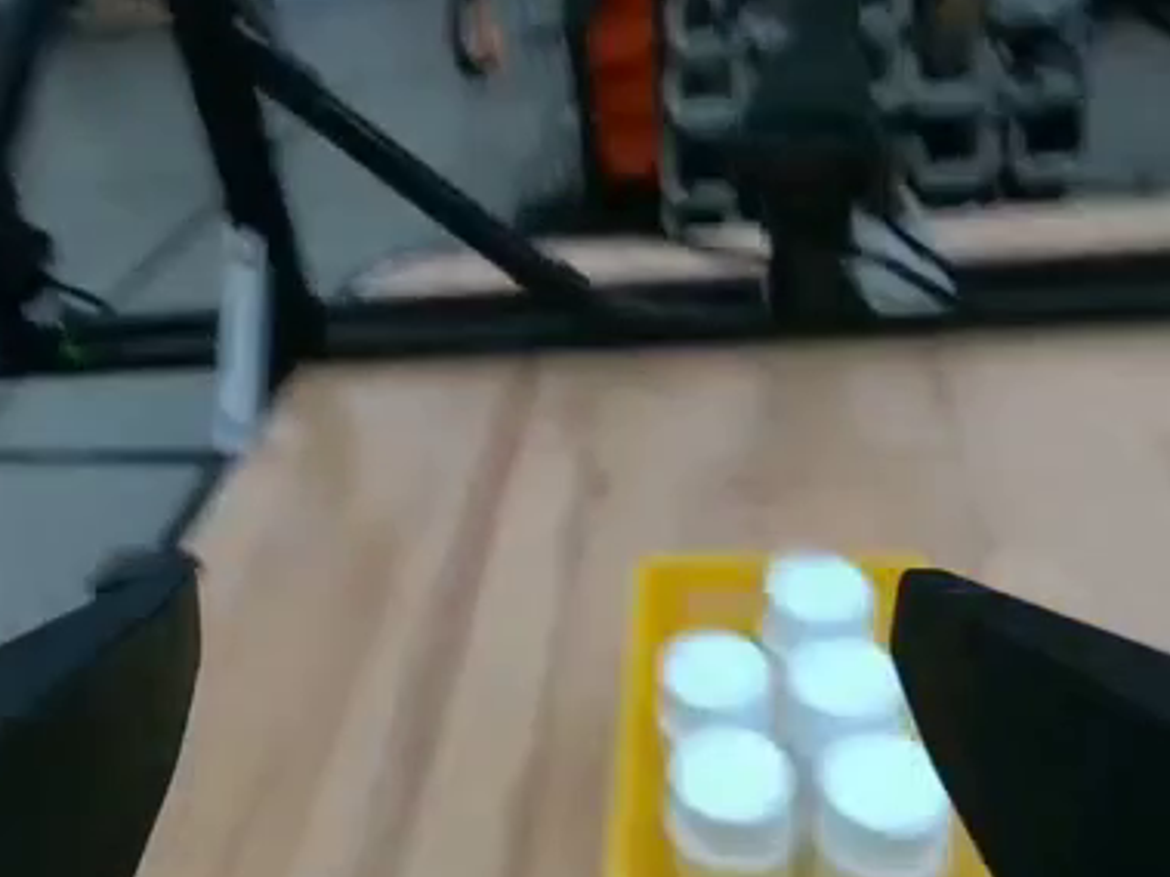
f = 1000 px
Quick check: is the white cap near [711, 662] more than 80 mm wide? -> nope
Must the pill bottle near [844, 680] go left or right to be in the horizontal centre of the picture? -> left
